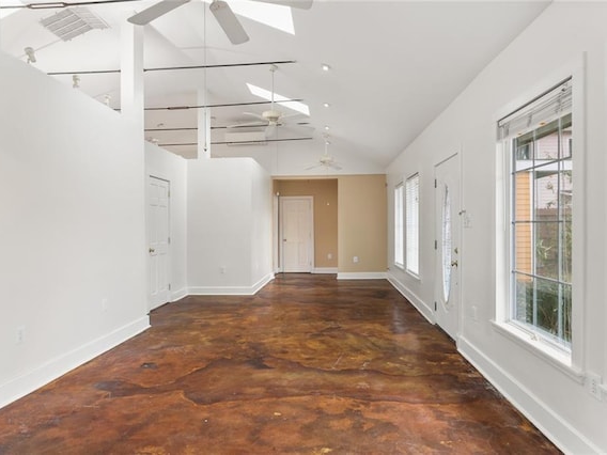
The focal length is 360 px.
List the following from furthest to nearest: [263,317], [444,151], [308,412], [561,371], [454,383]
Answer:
[263,317], [444,151], [454,383], [308,412], [561,371]

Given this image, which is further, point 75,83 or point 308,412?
point 75,83

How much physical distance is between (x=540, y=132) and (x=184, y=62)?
5.39 m

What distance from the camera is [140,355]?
12.1 feet

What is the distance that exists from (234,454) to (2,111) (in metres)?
2.83

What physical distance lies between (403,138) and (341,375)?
429 centimetres

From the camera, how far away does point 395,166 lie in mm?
7785

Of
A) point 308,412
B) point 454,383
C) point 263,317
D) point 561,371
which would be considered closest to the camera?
point 561,371

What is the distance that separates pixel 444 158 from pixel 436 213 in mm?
716

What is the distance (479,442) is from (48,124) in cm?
395

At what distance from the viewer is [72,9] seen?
368cm

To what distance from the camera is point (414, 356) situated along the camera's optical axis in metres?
3.56

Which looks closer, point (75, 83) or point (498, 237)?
point (498, 237)

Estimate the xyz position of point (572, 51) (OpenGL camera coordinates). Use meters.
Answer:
(1.46, 0.95, -1.97)

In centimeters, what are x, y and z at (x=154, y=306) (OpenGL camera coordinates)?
(-235, -124, -573)

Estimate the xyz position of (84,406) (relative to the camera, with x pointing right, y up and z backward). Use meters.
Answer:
(-1.56, -1.28, -2.60)

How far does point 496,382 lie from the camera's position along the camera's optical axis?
284 cm

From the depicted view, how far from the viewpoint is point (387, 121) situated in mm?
5512

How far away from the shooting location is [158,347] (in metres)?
3.90

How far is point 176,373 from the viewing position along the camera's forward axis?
3.20 meters

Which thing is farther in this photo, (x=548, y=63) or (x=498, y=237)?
(x=498, y=237)

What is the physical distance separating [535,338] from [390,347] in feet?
5.26

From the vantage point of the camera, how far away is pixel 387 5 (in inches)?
110
